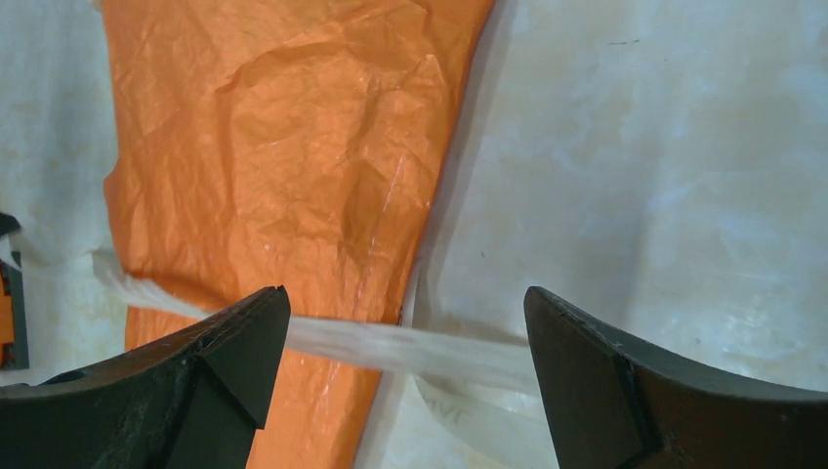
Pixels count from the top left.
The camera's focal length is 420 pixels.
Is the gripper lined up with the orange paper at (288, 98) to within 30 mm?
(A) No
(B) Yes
A
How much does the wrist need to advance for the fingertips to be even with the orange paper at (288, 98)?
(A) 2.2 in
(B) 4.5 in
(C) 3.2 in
B
